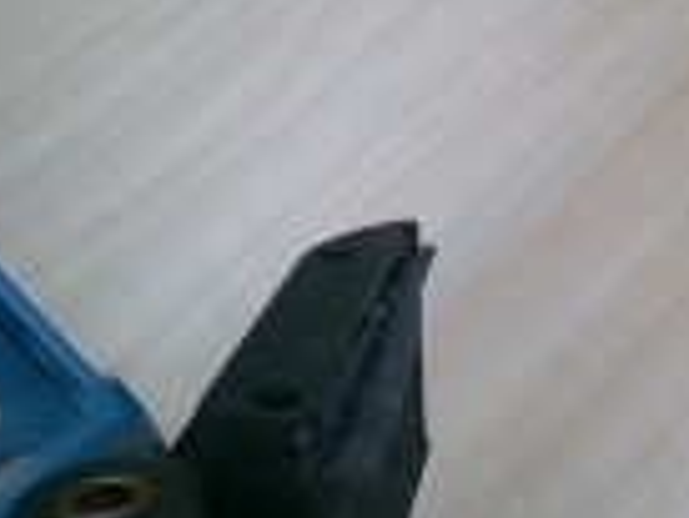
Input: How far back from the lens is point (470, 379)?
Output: 0.242 m
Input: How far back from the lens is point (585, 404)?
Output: 0.238 m
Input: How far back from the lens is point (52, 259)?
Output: 0.260 m
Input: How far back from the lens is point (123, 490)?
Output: 0.075 m
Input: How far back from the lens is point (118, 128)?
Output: 0.274 m
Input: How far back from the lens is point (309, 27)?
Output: 0.286 m
